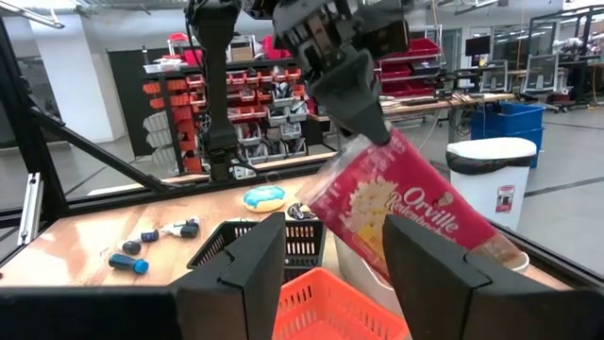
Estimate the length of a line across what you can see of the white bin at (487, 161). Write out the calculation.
Real size ≈ 43.1 cm
Edge pixels: (449, 166), (525, 186)
Size in pixels = √((525 - 449)² + (186 - 166)²) = 79 px
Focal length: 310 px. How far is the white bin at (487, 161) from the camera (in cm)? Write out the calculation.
Depth = focal length · real size / size in pixels = 310 · 43.1 / 79 = 169.1 cm
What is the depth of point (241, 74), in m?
2.182
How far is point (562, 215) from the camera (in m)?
1.957
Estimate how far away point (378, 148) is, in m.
0.240
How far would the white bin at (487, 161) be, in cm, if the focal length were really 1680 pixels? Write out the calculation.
Depth = focal length · real size / size in pixels = 1680 · 43.1 / 79 = 916.6 cm
